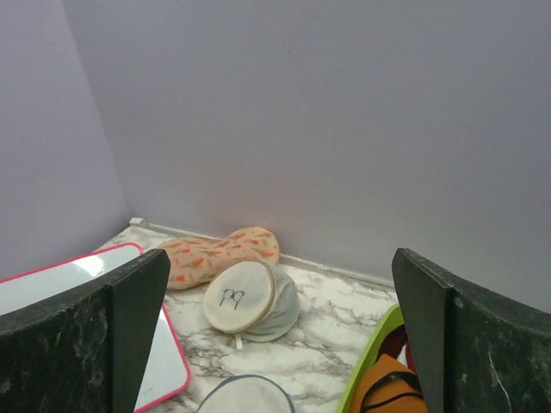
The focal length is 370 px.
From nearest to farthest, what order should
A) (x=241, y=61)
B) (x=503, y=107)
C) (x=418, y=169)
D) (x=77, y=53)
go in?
1. (x=503, y=107)
2. (x=418, y=169)
3. (x=241, y=61)
4. (x=77, y=53)

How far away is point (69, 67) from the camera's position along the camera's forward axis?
3.004ft

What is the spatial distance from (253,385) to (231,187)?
0.472 metres

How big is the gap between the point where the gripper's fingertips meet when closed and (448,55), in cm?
59.3

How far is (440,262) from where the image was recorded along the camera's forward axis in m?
0.786

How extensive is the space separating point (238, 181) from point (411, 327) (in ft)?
2.673

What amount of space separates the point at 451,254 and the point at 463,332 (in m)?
0.759

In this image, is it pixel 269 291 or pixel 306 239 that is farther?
pixel 306 239

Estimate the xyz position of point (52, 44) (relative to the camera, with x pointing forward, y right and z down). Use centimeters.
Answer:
(87.0, -50.7, -36.9)

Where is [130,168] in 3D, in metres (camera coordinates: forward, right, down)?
(1.067, -0.405, -0.107)

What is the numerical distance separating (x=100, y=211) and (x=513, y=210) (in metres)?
1.018

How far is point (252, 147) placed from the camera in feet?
2.800

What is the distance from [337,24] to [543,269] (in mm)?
610

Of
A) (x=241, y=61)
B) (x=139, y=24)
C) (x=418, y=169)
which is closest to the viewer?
(x=418, y=169)

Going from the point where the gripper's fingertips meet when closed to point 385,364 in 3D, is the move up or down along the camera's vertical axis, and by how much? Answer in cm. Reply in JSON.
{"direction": "down", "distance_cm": 22.2}

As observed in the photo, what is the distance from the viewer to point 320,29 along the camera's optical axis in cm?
66.6

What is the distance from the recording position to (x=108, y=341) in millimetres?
101

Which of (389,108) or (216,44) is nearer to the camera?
(389,108)

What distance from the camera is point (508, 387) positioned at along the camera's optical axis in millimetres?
67

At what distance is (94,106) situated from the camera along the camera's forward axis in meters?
0.998

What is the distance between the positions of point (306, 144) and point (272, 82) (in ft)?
0.476

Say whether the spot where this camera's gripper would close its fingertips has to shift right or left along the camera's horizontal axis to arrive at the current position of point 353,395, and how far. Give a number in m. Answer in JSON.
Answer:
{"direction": "right", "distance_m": 0.114}

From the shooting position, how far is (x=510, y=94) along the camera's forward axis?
583 mm

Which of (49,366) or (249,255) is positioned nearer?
(49,366)

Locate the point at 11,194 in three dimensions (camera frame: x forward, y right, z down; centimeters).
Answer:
(84.5, -58.0, -2.5)

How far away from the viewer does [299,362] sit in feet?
2.223

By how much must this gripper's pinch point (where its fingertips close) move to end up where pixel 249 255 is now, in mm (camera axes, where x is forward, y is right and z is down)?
(716, -61, 93)
